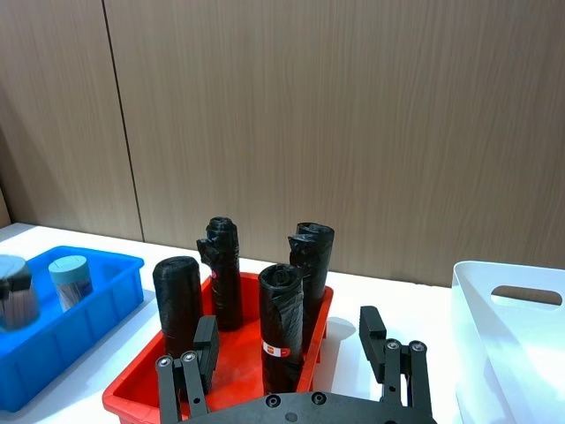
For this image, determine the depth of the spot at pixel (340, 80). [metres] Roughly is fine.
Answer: 0.53m, roughly.
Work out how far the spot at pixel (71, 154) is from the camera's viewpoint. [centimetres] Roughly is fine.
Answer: It's about 73cm away.
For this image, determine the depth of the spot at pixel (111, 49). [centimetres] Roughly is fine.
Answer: Looks like 62cm.
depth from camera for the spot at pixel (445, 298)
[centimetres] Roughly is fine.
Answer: 56cm from the camera.
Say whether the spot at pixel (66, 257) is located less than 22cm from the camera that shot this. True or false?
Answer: False.
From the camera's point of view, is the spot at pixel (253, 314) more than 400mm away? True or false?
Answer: True.
